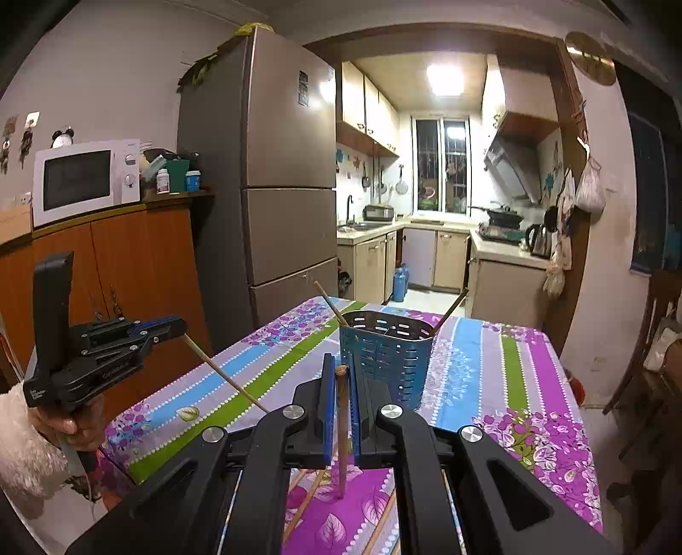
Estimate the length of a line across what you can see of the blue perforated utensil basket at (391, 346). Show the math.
Physical size ~ 13.7 cm
Edge pixels: (340, 349), (427, 367)
Size in pixels = sqrt((427 - 340)**2 + (367 - 349)**2) = 89 px
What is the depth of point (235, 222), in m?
0.867
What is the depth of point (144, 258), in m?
0.713
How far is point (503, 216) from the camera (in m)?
1.718
